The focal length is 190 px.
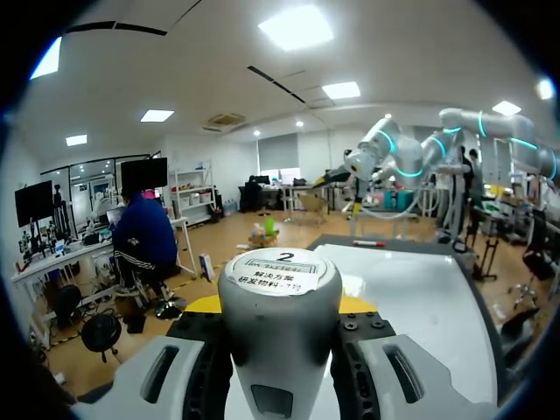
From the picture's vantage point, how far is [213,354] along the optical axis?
0.166 ft

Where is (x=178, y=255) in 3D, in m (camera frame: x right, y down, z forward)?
(-1.770, 0.643, 2.703)

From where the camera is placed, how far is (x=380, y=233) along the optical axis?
2856 mm

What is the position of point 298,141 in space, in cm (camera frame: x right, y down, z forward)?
(43.1, -229.4, 530.2)

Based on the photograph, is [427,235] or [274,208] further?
[274,208]

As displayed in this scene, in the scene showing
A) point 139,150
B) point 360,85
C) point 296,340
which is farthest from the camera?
point 139,150

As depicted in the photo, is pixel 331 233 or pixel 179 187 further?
pixel 179 187

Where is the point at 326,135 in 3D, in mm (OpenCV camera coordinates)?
(1226, -2374, 4930)

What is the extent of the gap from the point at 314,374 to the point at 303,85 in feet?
11.085

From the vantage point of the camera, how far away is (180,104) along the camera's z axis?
98.79 inches

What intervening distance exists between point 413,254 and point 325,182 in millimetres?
460

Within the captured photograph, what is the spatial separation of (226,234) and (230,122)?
2.765m

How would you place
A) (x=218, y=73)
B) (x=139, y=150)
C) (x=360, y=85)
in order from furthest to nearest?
(x=139, y=150) > (x=360, y=85) > (x=218, y=73)

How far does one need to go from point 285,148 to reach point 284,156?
0.831 ft

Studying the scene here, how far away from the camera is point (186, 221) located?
4.147 metres

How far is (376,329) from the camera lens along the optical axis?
0.061 meters

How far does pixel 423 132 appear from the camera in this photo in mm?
3681

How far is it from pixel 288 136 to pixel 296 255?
5868mm

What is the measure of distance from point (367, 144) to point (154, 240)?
148.7 cm

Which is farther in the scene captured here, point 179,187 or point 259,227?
point 179,187

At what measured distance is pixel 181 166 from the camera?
13.703 ft

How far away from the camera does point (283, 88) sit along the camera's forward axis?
262.1 centimetres

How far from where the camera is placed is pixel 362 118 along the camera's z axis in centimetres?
391.3
